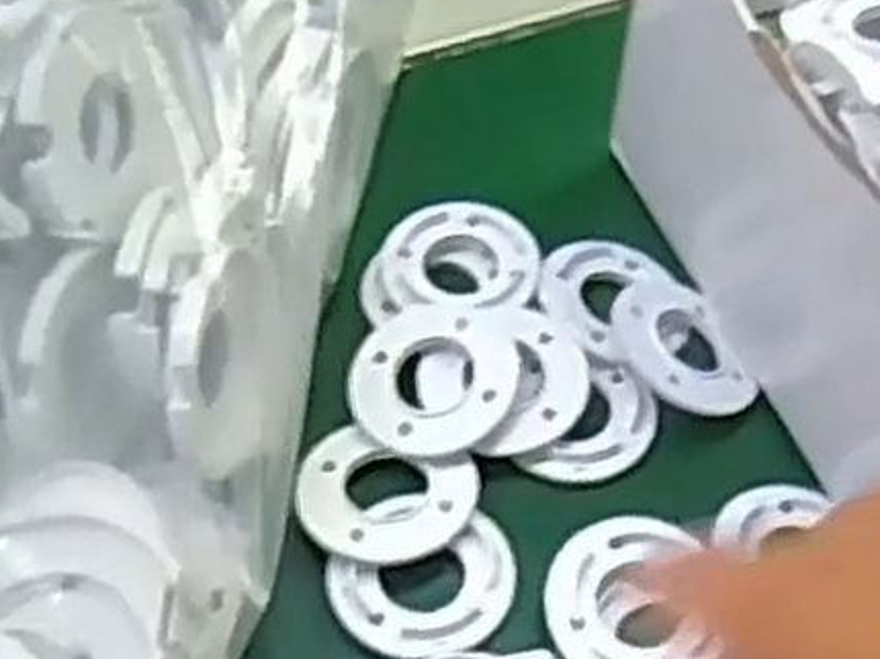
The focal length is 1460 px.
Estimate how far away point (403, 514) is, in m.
0.360
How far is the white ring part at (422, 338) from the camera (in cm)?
38.1
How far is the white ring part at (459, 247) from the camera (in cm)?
40.9
